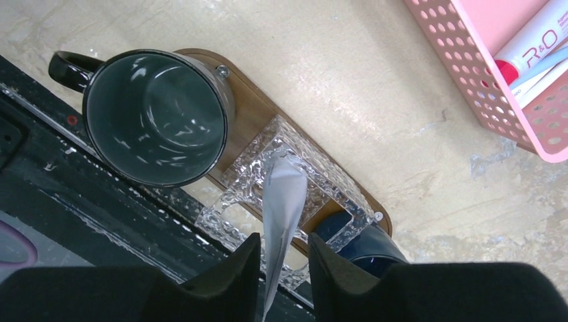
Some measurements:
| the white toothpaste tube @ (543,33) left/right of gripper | right |
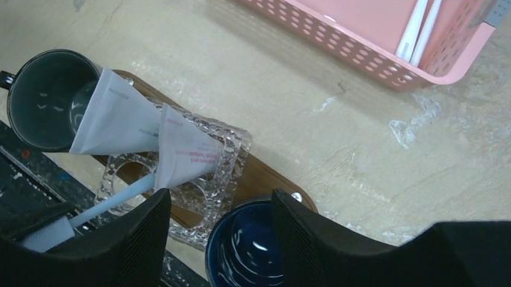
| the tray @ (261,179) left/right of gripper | right |
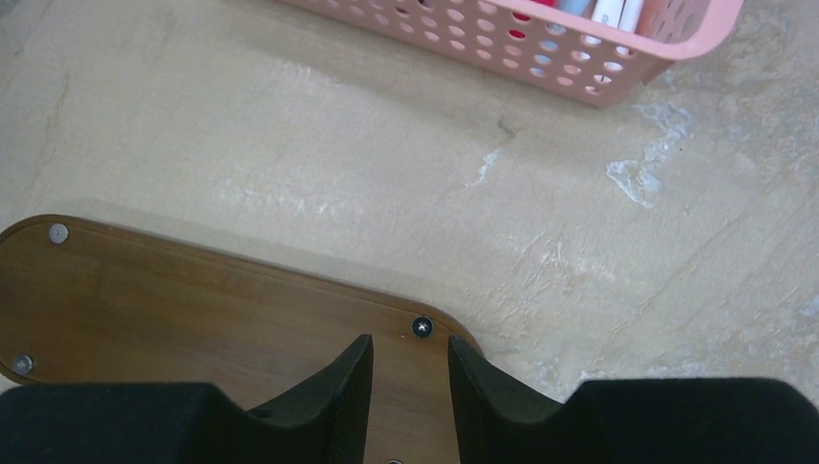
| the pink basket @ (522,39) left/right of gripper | right |
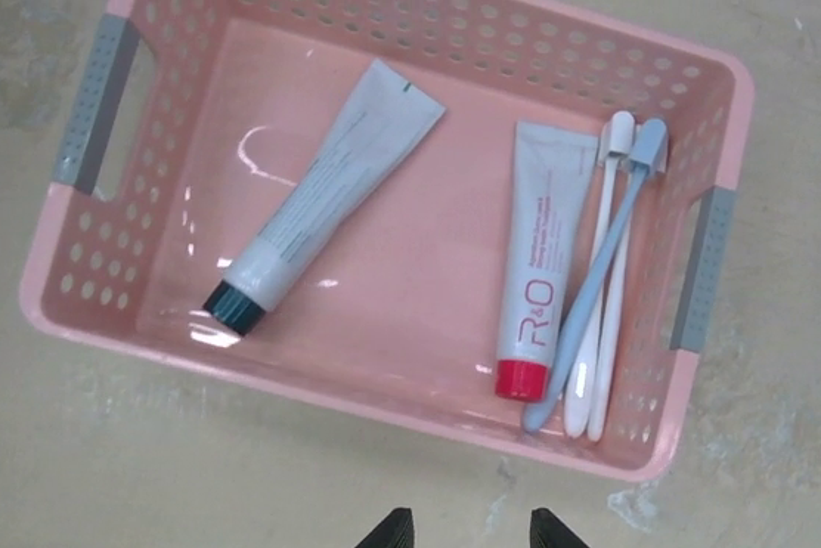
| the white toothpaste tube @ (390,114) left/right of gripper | left |
